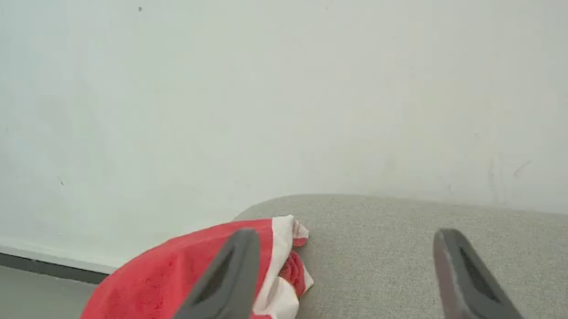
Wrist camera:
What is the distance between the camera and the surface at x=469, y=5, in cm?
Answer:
49.6 centimeters.
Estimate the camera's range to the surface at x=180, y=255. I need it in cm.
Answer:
31.3 centimeters.
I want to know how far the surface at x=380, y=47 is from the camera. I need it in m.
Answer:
0.570 meters.
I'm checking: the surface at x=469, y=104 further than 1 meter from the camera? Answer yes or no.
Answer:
No.
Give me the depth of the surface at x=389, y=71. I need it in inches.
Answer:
22.8 inches.
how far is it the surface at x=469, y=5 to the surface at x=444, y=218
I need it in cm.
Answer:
25.1 centimeters.
